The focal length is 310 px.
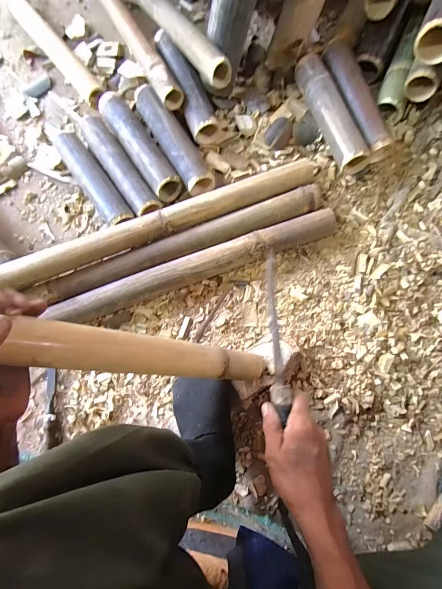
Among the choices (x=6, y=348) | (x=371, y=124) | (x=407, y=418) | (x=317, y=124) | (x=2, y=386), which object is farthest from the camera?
(x=317, y=124)

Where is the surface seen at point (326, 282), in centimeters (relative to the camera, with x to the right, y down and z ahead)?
(20.8, -2.2, 60.2)

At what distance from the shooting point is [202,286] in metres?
0.626

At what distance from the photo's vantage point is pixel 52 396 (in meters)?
0.595

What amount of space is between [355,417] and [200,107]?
66.5 cm

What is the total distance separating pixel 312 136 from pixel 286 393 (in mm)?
538

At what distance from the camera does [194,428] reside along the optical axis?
1.551 ft

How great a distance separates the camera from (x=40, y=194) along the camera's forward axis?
0.712m

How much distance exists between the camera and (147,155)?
632mm

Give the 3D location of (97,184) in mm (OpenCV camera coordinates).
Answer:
(-246, -215, 641)

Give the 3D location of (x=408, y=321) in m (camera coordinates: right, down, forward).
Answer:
(0.357, 0.054, 0.571)

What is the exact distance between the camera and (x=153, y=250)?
607 millimetres

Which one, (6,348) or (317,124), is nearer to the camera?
(6,348)

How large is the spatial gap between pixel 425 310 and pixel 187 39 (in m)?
0.685

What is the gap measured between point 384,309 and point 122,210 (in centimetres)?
54.2

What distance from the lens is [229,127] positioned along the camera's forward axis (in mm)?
682

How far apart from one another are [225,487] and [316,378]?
24.7cm

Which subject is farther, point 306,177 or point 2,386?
point 306,177

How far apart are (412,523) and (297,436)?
0.362 meters

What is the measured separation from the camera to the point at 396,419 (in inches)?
21.11

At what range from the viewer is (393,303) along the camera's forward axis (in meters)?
0.579

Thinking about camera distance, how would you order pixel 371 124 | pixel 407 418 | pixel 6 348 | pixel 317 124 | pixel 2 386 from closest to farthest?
pixel 6 348, pixel 2 386, pixel 407 418, pixel 371 124, pixel 317 124

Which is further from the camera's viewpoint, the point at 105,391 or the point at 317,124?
the point at 317,124
